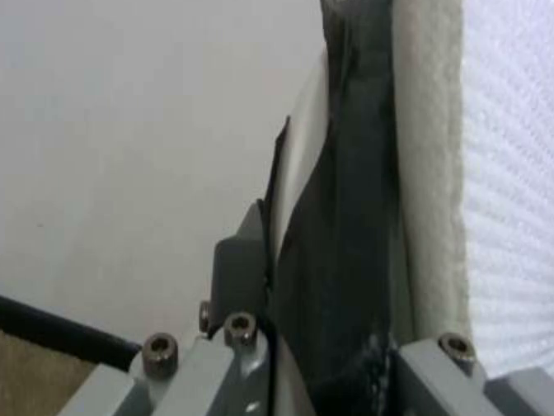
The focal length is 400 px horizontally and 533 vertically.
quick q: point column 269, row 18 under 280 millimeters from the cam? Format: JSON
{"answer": false}
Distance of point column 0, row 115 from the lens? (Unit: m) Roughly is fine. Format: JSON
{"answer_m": 0.43}
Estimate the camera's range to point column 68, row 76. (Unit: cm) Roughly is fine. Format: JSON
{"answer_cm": 41}
